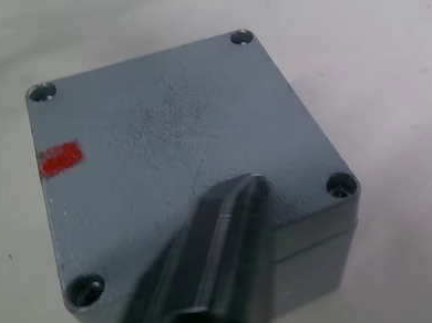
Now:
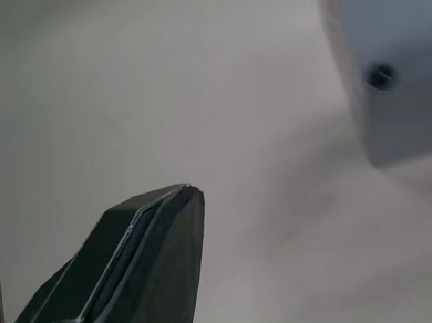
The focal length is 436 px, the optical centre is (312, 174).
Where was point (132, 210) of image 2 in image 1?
on the gripper
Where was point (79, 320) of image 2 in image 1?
on the gripper
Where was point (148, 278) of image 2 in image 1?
on the gripper
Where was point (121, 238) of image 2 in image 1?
on the gripper
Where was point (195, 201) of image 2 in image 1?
on the gripper
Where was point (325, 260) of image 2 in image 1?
out of view
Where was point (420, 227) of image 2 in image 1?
out of view
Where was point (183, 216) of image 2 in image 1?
on the gripper
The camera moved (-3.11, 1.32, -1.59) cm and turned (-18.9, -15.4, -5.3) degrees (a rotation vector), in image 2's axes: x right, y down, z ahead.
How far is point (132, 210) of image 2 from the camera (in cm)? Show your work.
Match in image 1: it moves with the camera, so can't triangulate
Depth ≈ 7.2 cm
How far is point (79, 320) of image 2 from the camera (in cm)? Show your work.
Match in image 1: it moves with the camera, so can't triangulate
Depth ≈ 5.6 cm
